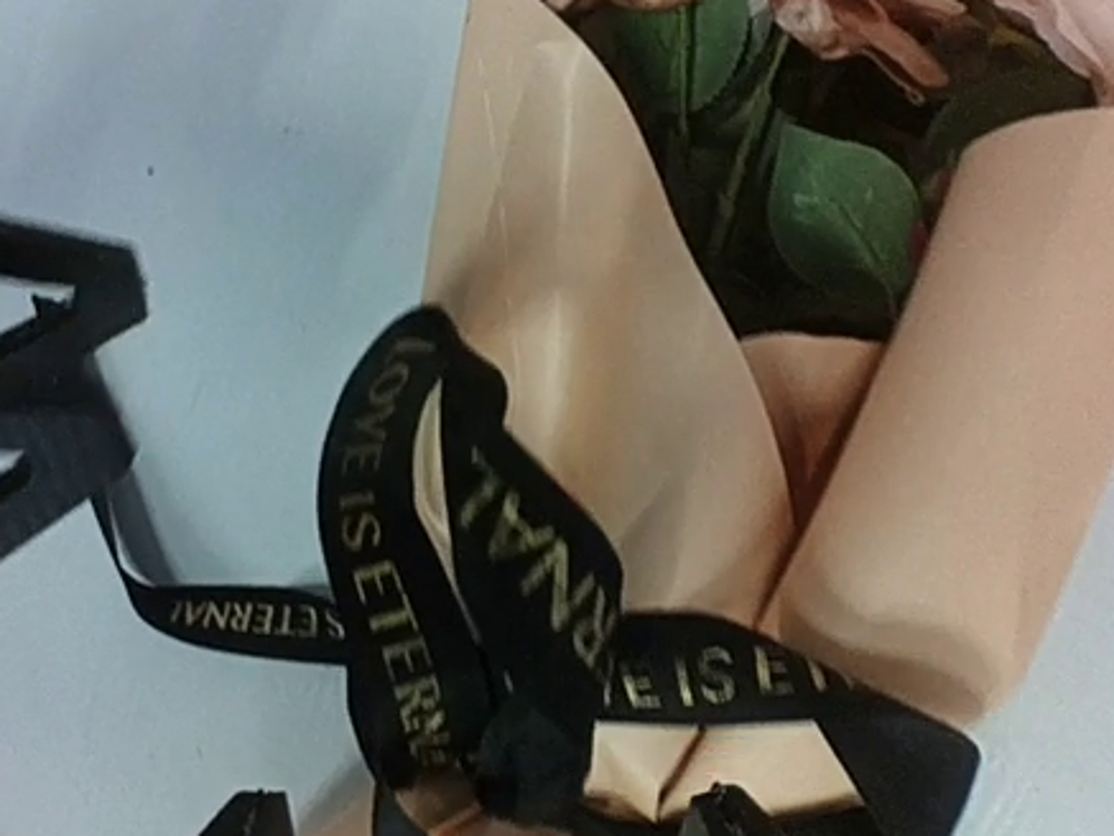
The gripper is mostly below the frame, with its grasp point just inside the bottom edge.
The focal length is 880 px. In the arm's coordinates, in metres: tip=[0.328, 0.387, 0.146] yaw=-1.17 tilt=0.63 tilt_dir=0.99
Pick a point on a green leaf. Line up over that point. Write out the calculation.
Green leaf: pixel (845, 210)
Where the gripper would land: (640, 672)
Offset right in the picture ≈ 0.042 m
Offset up in the picture ≈ 0.091 m
Picture right, in the arm's axes = (cos(yaw), sin(yaw)) = (cos(-1.17), sin(-1.17)) = (0.390, -0.921)
Picture up, in the arm's axes = (-sin(yaw), cos(yaw)) = (0.921, 0.390)
Move = offset right * picture right + offset up * picture up = 0.042 * (0.390, -0.921) + 0.091 * (0.921, 0.390) = (0.100, -0.003) m
Goal = tip + move = (0.328, 0.387) + (0.100, -0.003) = (0.428, 0.384) m
Distance to move = sqrt(0.100^2 + (-0.003)^2) = 0.100 m
Lined up before moving (within 0.02 m)? 0.100 >= 0.02, so no
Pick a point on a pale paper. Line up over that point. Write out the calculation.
Pale paper: pixel (906, 490)
Where the gripper would land: (640, 672)
Offset right in the picture ≈ 0.050 m
Offset up in the picture ≈ 0.034 m
Picture right, in the arm's axes = (cos(yaw), sin(yaw)) = (cos(-1.17), sin(-1.17)) = (0.390, -0.921)
Picture up, in the arm's axes = (-sin(yaw), cos(yaw)) = (0.921, 0.390)
Move = offset right * picture right + offset up * picture up = 0.050 * (0.390, -0.921) + 0.034 * (0.921, 0.390) = (0.051, -0.033) m
Goal = tip + move = (0.328, 0.387) + (0.051, -0.033) = (0.379, 0.354) m
Distance to move = sqrt(0.051^2 + (-0.033)^2) = 0.061 m
Lined up before moving (within 0.02 m)? 0.061 >= 0.02, so no
